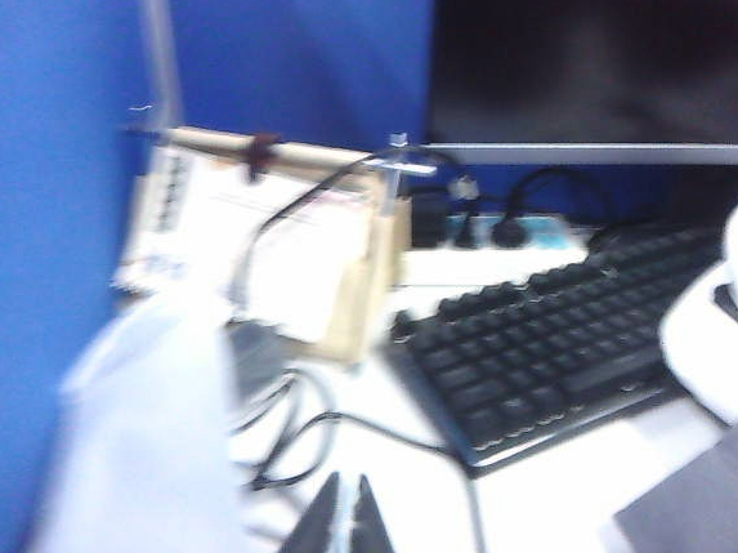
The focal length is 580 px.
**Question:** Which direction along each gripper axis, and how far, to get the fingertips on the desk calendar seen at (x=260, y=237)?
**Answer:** left by 4.0 in, down by 5.1 in, forward by 12.7 in

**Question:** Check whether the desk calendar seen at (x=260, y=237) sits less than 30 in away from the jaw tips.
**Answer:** yes

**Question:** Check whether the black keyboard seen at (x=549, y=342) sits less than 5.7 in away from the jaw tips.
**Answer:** no

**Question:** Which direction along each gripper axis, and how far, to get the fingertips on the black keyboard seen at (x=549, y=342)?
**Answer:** right by 4.4 in, down by 7.4 in, forward by 10.8 in

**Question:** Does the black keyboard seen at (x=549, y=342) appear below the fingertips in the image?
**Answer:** no

